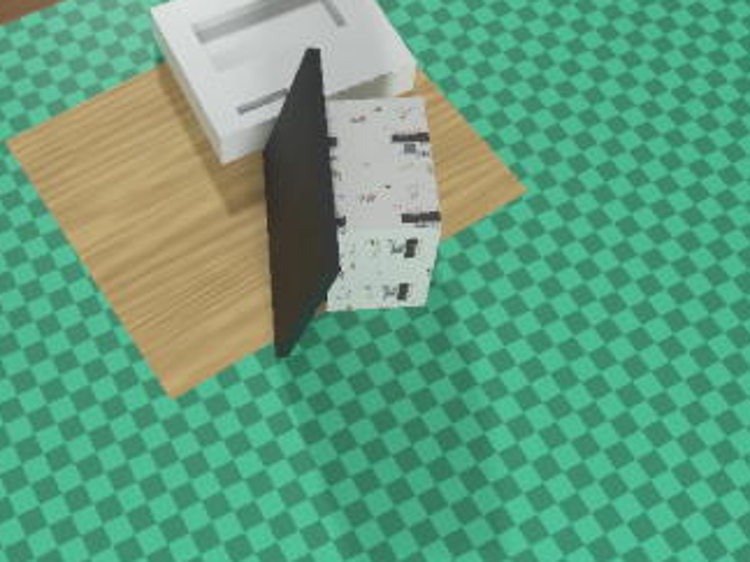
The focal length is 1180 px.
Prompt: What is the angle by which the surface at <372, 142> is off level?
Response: 0°.

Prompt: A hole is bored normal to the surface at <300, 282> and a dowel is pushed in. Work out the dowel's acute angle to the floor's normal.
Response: 75°.

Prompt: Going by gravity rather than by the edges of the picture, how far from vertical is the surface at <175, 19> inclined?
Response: 90°.

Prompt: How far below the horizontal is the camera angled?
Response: 62°.

